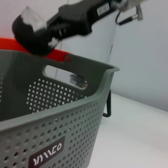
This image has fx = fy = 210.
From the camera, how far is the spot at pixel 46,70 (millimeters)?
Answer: Approximately 616 millimeters.
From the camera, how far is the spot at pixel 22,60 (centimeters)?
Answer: Approximately 47.5 centimeters.
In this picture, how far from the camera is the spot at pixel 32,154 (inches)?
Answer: Approximately 8.5 inches.
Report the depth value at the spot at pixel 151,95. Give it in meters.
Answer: Approximately 0.915 meters.
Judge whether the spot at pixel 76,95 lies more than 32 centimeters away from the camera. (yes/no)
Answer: Yes.
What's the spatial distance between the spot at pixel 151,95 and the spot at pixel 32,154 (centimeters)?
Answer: Approximately 77.9 centimeters.
